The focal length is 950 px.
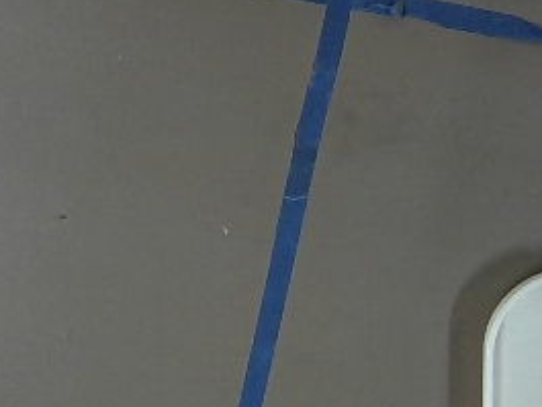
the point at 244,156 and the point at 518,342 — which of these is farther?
the point at 518,342

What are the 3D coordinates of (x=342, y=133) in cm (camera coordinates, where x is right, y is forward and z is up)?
(2.9, 39.1, 2.8)

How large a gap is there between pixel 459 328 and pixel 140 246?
14.0cm

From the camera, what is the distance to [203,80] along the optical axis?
0.381 metres

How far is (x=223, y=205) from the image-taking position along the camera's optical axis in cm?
39.1

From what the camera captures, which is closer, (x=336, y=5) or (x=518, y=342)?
(x=336, y=5)

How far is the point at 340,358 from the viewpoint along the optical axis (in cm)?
40.9

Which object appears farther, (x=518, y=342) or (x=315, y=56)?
(x=518, y=342)

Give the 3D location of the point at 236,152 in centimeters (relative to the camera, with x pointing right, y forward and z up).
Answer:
(-1.4, 38.8, 2.1)

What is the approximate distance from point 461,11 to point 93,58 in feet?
0.487

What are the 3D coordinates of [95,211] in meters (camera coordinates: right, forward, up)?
(-0.072, 0.385, -0.003)

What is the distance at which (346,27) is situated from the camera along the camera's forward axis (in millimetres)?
384

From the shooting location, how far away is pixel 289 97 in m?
0.386

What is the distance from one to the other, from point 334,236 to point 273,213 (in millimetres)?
28

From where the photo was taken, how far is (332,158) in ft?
1.289

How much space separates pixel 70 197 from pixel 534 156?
0.192m

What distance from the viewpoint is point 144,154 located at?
38.4 centimetres

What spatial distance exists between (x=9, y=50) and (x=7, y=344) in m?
0.122

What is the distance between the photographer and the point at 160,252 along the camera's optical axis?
39.2 cm

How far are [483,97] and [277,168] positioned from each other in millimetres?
89

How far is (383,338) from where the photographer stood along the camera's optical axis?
1.345 ft
